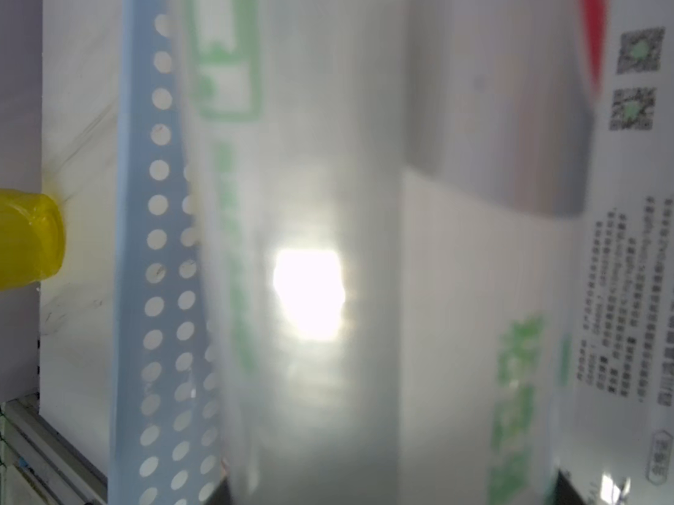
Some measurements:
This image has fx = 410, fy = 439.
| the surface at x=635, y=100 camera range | 9.9 cm. |
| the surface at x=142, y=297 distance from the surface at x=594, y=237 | 19.9 cm. |
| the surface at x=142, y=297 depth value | 21.6 cm. |
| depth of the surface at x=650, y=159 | 9.8 cm. |
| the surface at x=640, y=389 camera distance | 10.6 cm. |
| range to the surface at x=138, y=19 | 18.9 cm. |
